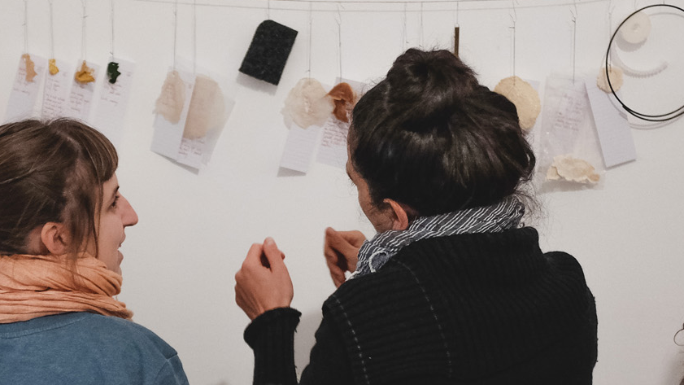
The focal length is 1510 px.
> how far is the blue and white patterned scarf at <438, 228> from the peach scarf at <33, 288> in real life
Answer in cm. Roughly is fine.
51 cm
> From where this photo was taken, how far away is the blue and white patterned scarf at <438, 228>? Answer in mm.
1874 mm
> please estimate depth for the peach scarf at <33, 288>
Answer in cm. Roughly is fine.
190 cm
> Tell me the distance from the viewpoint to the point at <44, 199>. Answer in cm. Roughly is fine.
192 cm
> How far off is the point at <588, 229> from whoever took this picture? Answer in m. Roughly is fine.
2.78 m
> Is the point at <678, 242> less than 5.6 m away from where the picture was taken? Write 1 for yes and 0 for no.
1
